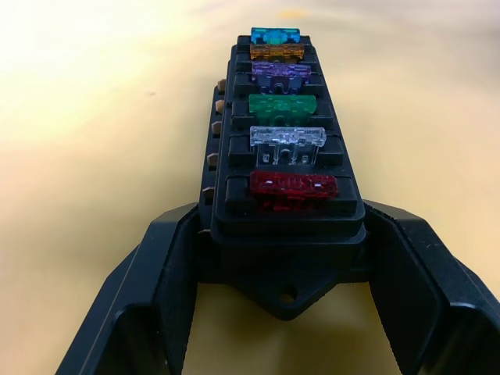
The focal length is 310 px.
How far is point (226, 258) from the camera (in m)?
0.078
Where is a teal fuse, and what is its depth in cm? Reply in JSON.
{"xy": [273, 109], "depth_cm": 9.9}
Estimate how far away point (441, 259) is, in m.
0.062
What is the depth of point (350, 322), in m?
0.086
